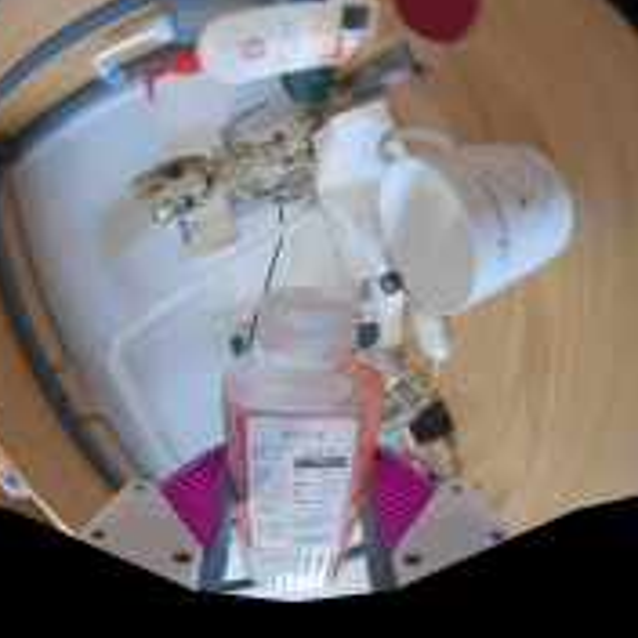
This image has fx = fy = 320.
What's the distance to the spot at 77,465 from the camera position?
311 mm
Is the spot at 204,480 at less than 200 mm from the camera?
Yes
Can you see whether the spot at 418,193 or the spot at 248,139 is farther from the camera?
The spot at 248,139
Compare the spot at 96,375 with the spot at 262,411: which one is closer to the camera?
The spot at 262,411
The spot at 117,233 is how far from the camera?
394 mm
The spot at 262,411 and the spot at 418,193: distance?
124 mm
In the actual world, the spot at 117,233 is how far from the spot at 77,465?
353 mm
